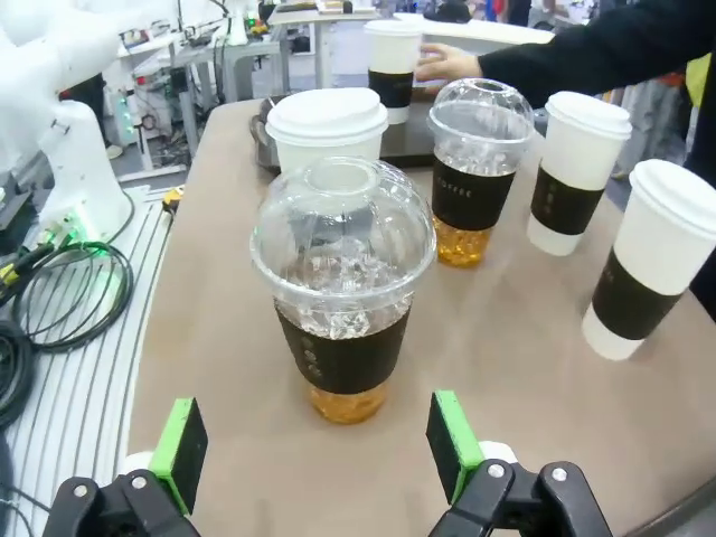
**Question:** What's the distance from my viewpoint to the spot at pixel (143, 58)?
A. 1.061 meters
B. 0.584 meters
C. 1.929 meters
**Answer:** C.

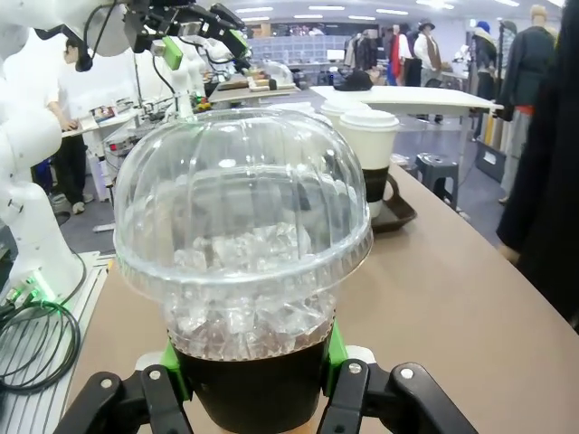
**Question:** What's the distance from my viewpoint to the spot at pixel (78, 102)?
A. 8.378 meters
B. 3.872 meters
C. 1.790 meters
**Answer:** C.

